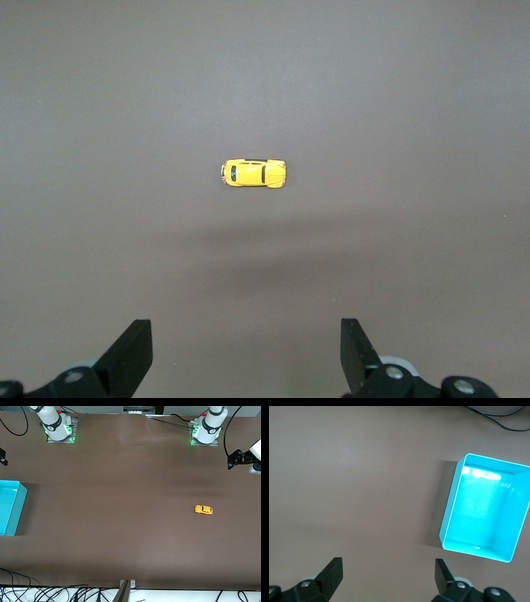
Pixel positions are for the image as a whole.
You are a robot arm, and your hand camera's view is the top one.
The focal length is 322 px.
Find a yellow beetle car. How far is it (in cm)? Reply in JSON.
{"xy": [254, 174], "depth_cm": 53.7}
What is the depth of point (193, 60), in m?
0.529
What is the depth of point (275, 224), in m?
0.578
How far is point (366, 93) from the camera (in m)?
0.539
